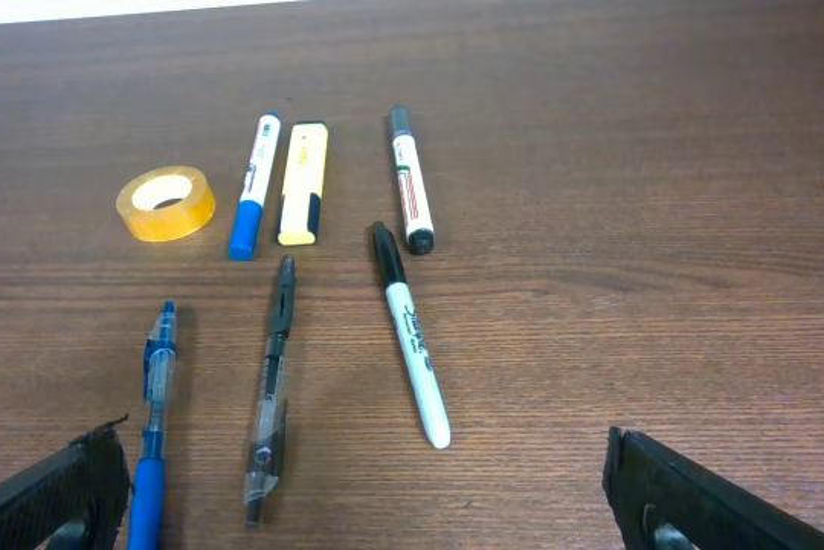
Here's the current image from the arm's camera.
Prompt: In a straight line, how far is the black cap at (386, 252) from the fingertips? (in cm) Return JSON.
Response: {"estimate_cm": 19.1}

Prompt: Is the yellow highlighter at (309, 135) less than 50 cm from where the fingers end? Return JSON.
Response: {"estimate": true}

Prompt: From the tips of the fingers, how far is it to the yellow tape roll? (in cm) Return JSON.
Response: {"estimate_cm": 25.4}

